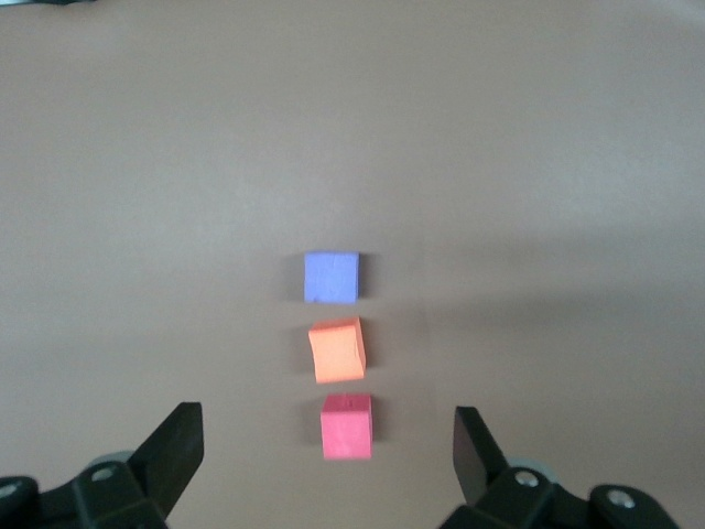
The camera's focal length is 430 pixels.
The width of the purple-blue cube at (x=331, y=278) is 6 centimetres.
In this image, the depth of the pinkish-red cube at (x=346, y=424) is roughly 52 centimetres.
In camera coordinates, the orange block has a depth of 52 centimetres.
